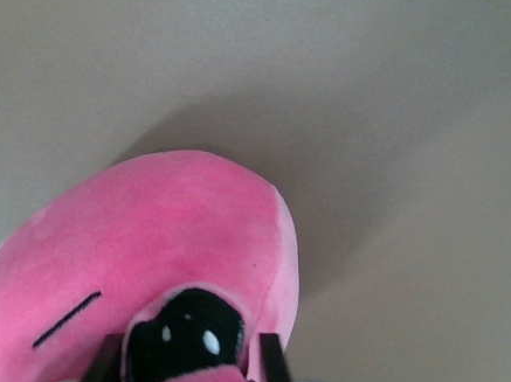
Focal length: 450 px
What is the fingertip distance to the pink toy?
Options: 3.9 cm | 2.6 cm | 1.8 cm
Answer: 3.9 cm
